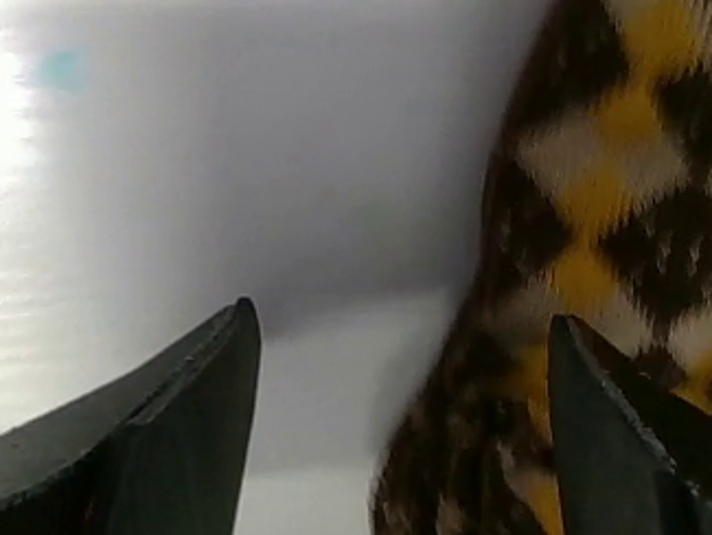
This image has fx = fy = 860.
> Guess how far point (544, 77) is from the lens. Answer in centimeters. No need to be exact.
I'd estimate 14 cm.
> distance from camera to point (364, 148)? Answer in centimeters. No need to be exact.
About 15 cm from the camera.
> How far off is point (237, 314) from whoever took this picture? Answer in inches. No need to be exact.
Approximately 6 in.
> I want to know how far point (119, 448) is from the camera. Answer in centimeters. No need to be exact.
Roughly 9 cm from the viewpoint.
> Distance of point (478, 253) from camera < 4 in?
No.
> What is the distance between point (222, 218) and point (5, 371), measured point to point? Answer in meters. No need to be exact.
Roughly 0.05 m.
